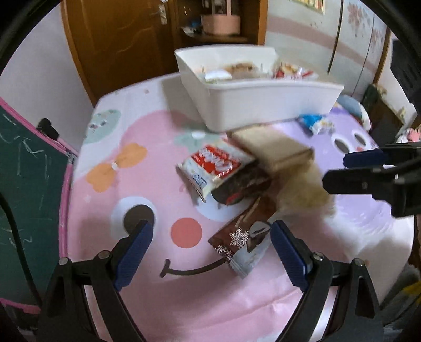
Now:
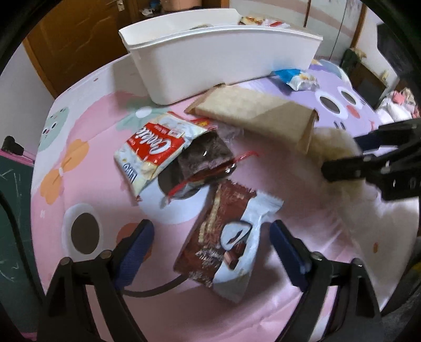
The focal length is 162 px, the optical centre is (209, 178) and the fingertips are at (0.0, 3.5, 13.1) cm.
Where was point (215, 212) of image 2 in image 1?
[252, 211]
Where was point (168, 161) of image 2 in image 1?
[229, 177]
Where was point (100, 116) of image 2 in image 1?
[155, 128]
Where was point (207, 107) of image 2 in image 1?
[247, 141]
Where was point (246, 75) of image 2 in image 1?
[280, 117]
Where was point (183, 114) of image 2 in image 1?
[232, 142]
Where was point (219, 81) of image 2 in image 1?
[259, 121]
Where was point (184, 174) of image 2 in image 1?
[235, 186]
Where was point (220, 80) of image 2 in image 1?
[260, 120]
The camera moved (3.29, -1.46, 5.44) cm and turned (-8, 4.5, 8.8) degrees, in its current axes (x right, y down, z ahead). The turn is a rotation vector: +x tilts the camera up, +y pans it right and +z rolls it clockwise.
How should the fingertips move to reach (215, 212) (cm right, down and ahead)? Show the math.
In image 1: (252, 211)
Lens distortion: too large to triangulate
Estimated depth ≈ 11.2 cm
Right of the camera = (x - centre x) * depth / focal length = (215 - 209) * 11.2 / 162 = 0.4 cm
Down from the camera = (y - centre y) * depth / focal length = (212 - 178) * 11.2 / 162 = 2.4 cm
Offset = (right, down, depth) - fingertips = (0.4, 2.4, 11.2) - (0.0, 3.5, 13.1) = (0.4, -1.1, -1.9) cm
Would closing now pinch that exact spot? maybe
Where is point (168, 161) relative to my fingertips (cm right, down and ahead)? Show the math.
In image 1: (229, 177)
Lens distortion: small
Without the rotation = (229, 177) rotated by (8, -4.5, -8.8) degrees = (214, 152)
Disparity in x = 214 - 168 = 46 px
Pixels from centre = 214 - 209 = 5 px
Depth = (focal length * move right - pixels from centre * move ahead) / disparity = (162 * 3.29 - 5 * 5.44) / 46 = (532.98 - 27.2) / 46 = 505.78 / 46 = 11.0 cm
Right of the camera = (x - centre x) * depth / focal length = (168 - 209) * 11.0 / 162 = -2.8 cm
Down from the camera = (y - centre y) * depth / focal length = (161 - 178) * 11.0 / 162 = -1.2 cm
Offset = (right, down, depth) - fingertips = (-2.8, -1.2, 11.0) - (0.0, 3.5, 13.1) = (-2.8, -4.7, -2.1) cm
Would closing now pinch that exact spot? no
